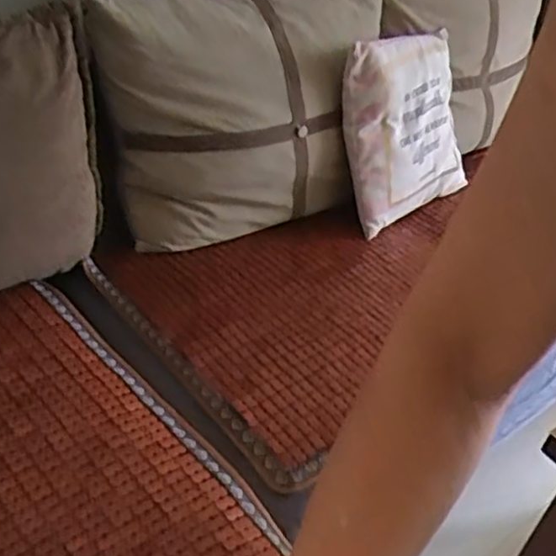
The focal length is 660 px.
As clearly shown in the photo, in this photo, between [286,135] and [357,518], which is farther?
[286,135]

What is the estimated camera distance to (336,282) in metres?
1.273

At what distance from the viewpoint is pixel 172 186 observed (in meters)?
1.268

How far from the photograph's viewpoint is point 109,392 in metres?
1.018

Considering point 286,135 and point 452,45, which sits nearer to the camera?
point 286,135

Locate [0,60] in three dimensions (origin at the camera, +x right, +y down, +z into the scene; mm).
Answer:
(-411, -321, 1007)

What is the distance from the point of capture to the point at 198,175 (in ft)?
4.116

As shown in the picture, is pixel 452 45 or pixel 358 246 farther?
pixel 452 45

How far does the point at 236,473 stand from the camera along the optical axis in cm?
92.6

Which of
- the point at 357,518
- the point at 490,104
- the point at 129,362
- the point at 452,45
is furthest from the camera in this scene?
the point at 490,104

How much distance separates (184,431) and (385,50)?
2.760 feet

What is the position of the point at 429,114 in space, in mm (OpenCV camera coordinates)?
(338, -364, 1478)

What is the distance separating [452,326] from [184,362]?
31.83 inches

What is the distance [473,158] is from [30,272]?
1.187m

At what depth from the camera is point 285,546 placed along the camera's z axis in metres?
0.849

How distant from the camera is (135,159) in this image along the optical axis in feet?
4.098

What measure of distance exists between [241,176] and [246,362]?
0.394 meters

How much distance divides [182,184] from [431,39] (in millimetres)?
666

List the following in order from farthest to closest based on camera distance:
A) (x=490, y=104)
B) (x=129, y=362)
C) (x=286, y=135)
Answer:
1. (x=490, y=104)
2. (x=286, y=135)
3. (x=129, y=362)

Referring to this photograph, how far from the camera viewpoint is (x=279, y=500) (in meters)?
0.905

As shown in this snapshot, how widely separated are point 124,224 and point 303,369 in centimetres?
47.6

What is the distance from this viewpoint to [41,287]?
1.192 metres

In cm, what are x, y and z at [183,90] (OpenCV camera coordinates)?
(-16.7, -33.4, 119.7)
